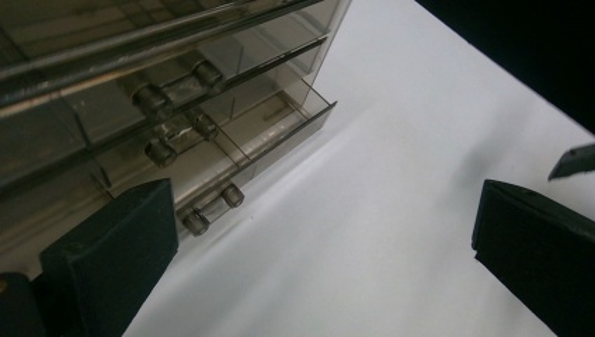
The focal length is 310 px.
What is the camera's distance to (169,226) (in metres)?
0.083

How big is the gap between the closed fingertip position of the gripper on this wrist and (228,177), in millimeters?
85

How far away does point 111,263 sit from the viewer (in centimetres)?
6.1

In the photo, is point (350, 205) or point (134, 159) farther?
point (350, 205)

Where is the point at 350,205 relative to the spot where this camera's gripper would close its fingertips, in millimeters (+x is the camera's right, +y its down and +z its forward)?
(28, 19, 107)

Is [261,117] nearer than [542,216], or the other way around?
[542,216]

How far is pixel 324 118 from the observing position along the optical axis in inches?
9.22

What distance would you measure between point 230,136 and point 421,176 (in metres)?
0.159

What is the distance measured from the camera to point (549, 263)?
6.7cm

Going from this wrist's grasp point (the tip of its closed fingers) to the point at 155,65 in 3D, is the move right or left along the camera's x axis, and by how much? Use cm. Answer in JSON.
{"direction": "left", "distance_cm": 5.9}

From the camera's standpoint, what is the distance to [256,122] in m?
0.230

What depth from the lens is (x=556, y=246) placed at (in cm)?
6.5

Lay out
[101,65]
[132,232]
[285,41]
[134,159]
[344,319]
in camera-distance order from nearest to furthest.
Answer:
1. [132,232]
2. [101,65]
3. [134,159]
4. [285,41]
5. [344,319]

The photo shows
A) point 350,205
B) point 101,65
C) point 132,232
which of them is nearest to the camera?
point 132,232

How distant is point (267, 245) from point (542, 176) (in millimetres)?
293

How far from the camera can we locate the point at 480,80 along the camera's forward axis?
1.174ft

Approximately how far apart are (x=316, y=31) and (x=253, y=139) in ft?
0.283

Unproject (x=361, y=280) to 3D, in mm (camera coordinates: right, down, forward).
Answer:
(41, 71, 195)

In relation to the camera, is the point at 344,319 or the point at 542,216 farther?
the point at 344,319

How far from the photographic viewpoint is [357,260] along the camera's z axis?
0.658 feet

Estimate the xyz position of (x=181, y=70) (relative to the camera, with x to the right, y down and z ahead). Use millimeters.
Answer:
(-45, -38, 117)

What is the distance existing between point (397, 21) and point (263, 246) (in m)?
0.324

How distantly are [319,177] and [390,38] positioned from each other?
216 millimetres

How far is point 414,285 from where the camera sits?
0.204m

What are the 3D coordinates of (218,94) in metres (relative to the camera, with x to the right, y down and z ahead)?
(-0.038, -0.036, 0.147)

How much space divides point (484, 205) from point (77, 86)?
12.1 centimetres

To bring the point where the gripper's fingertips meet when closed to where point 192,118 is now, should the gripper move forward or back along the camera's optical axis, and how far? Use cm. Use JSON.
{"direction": "forward", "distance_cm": 3.1}
